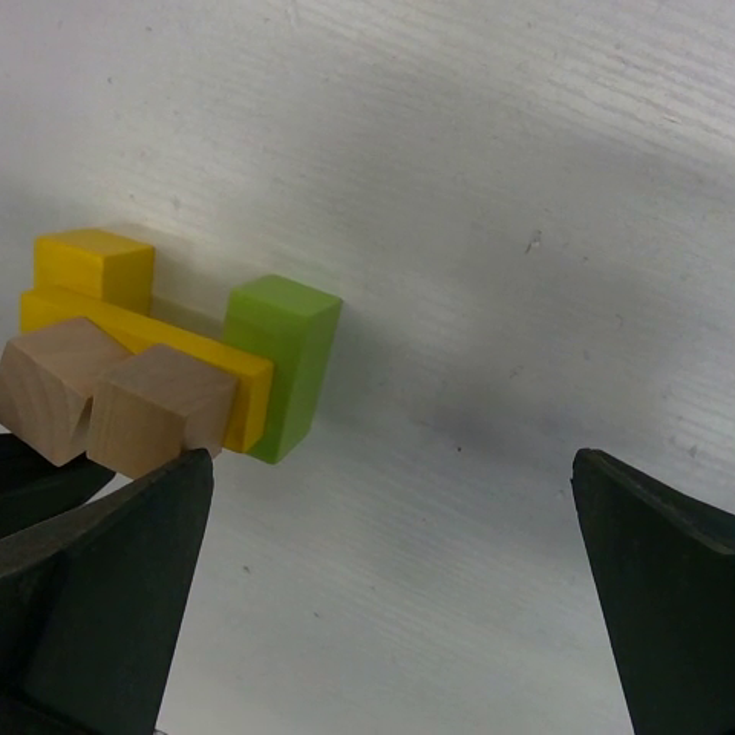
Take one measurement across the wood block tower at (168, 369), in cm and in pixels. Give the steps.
Physical size ≈ 8.2 cm
Endpoints: (23, 332), (316, 408)
Size in pixels = √((316 - 23)² + (408 - 332)²) = 303 px
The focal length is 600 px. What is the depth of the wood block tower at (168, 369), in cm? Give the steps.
Distance = focal length × physical size / size in pixels = 600 × 8.2 / 303 = 16.2 cm
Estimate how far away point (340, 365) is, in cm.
18.9
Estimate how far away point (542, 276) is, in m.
0.165
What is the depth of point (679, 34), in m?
0.139
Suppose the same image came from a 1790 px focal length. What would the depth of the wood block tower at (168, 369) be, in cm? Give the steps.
Distance = focal length × physical size / size in pixels = 1790 × 8.2 / 303 = 48.4 cm
